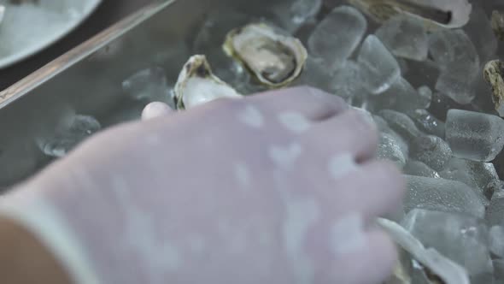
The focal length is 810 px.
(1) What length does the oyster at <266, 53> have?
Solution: Around 58 mm.
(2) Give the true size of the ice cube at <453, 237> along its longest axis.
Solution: Around 50 mm.
